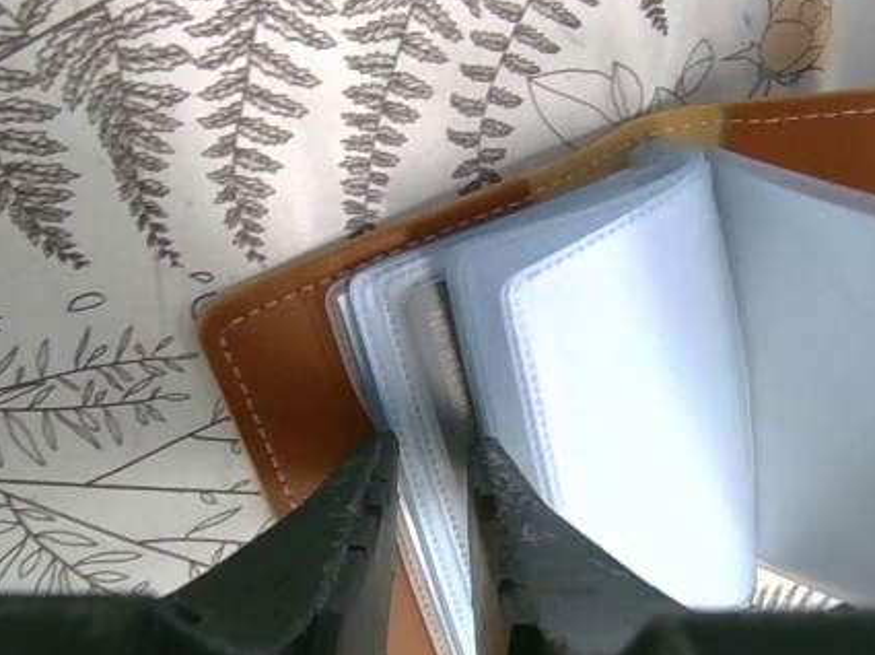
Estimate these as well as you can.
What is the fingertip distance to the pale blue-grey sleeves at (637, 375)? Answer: 1.4 in
